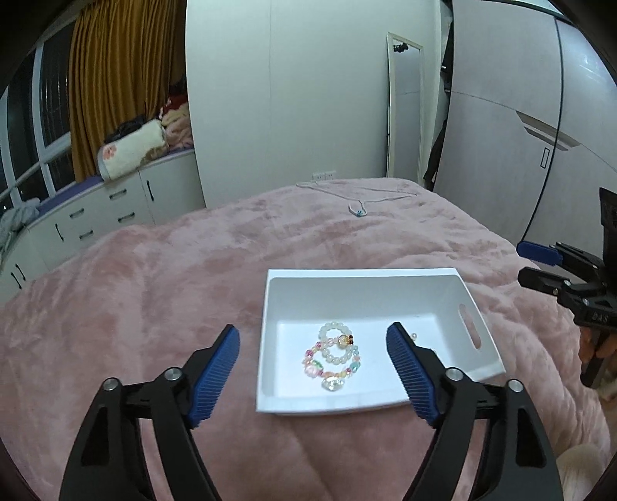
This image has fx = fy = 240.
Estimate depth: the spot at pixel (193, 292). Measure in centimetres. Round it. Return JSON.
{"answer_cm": 38}
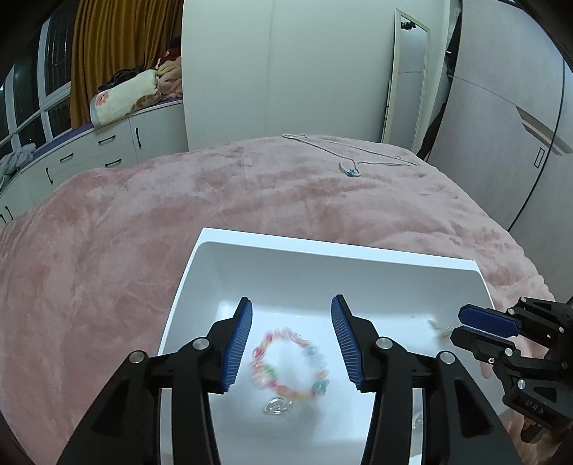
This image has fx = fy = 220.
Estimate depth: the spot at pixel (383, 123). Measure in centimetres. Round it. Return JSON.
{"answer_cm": 128}
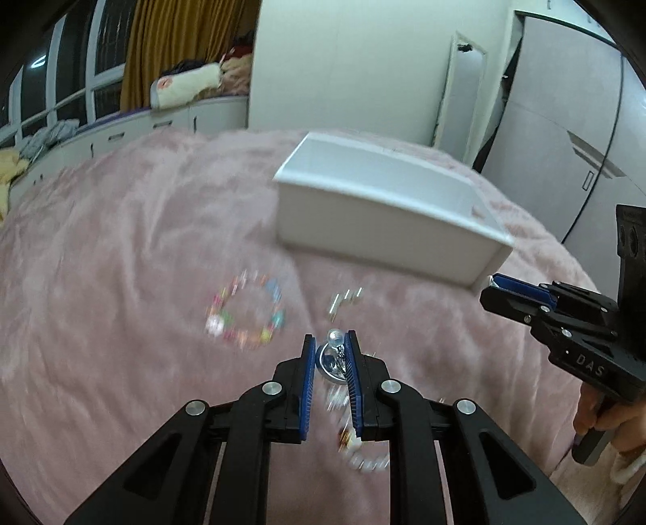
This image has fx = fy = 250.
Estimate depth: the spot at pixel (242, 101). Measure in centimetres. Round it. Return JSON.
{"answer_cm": 114}
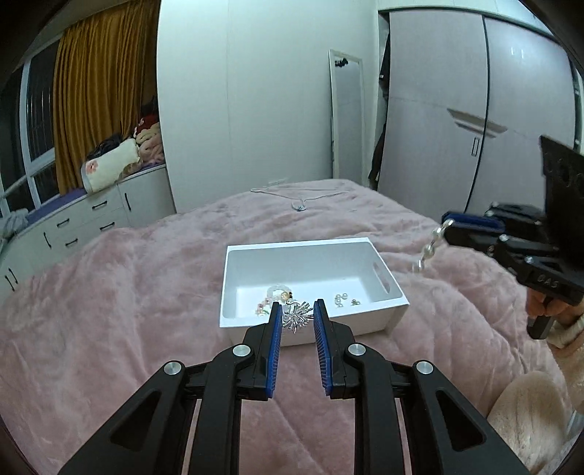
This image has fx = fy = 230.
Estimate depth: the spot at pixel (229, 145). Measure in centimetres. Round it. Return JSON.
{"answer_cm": 117}
